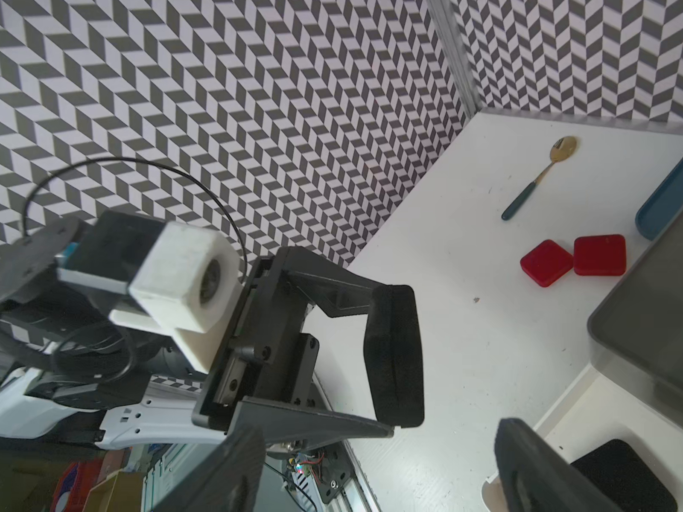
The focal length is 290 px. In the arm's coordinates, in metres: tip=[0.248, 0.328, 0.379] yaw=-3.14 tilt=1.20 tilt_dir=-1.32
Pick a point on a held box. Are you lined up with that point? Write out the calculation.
Held box: at (396, 354)
Where the gripper would land, going straight down: (528, 486)
Gap right in the image ≈ -0.002 m
Gap up in the image ≈ 0.035 m
Image right, in the arm's axes = (cos(yaw), sin(yaw)) = (cos(-3.14), sin(-3.14)) = (-1.000, -0.002)
Image up, in the arm's axes = (-sin(yaw), cos(yaw)) = (0.002, -1.000)
Move = gap right × image right + gap up × image up = -0.002 × (-1.000, -0.002) + 0.035 × (0.002, -1.000) = (0.002, -0.035) m
New position = tip + move = (0.248, 0.328) + (0.002, -0.035) = (0.250, 0.293) m
Length of the move = √(0.002² + (-0.035)²) = 0.035 m
Lined up (within 0.02 m)? 0.035 ≥ 0.02, so no
